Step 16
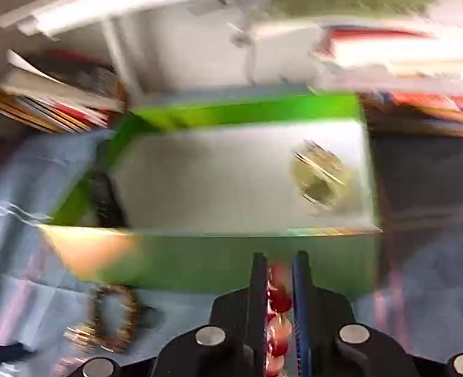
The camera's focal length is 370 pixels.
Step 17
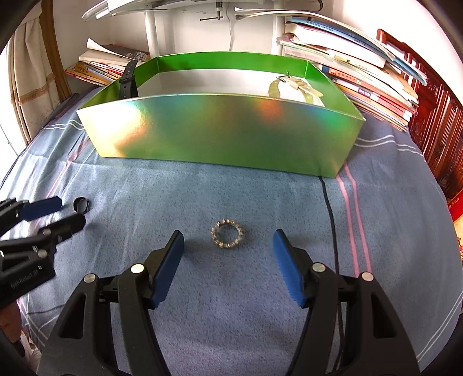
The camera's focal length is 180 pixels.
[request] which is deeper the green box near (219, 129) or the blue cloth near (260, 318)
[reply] the green box
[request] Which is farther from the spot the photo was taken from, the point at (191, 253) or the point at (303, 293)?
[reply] the point at (191, 253)
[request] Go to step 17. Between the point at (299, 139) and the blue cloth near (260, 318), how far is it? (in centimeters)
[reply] about 13.3 cm
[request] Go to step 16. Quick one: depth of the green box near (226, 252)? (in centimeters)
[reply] about 25.8 cm
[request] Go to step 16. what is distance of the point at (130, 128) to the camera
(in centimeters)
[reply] about 44.1 cm
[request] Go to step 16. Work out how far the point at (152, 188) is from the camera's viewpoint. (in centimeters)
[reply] about 43.2 cm
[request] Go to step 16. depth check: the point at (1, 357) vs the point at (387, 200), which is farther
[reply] the point at (387, 200)
